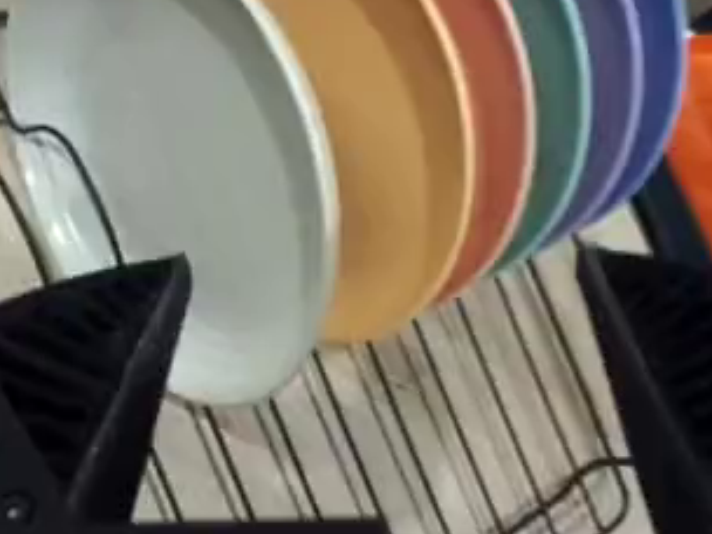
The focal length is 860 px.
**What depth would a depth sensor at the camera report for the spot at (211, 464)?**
Depth: 15.2 inches.

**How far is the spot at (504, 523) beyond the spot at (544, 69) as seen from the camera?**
It's 5.8 inches farther away.

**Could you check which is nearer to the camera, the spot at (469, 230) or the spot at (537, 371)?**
Pretty sure it's the spot at (469, 230).

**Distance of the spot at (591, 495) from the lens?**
I'd say 18.6 inches.

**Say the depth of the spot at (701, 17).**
73.0 inches from the camera.

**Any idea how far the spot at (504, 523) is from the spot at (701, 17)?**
approx 67.3 inches

